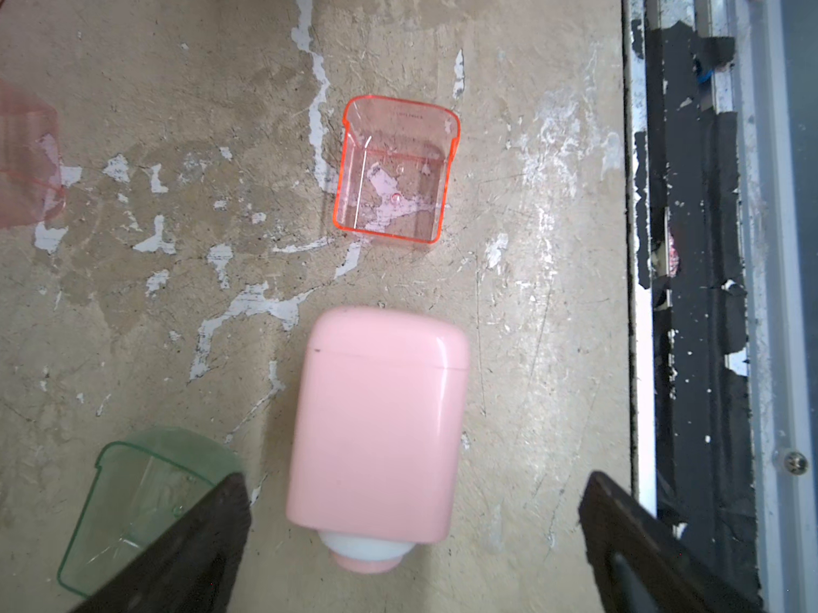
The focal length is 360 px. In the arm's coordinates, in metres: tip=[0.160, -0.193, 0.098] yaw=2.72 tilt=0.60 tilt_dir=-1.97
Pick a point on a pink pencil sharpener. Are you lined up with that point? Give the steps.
Pink pencil sharpener: at (379, 424)
Spot straight below the gripper: (420, 475)
Error right in the image ~ -0.012 m
Error up in the image ~ 0.014 m
Image right, in the arm's axes = (cos(yaw), sin(yaw)) = (cos(2.72), sin(2.72)) = (-0.912, 0.409)
Image up, in the arm's axes = (-sin(yaw), cos(yaw)) = (-0.409, -0.912)
Move = error right * image right + error up * image up = -0.012 * (-0.912, 0.409) + 0.014 * (-0.409, -0.912) = (0.005, -0.018) m
New position = tip + move = (0.160, -0.193) + (0.005, -0.018) = (0.165, -0.211) m
Length of the move = sqrt(0.005**2 + (-0.018)**2) = 0.019 m
Lined up (within 0.02 m)? 0.019 < 0.02, so yes
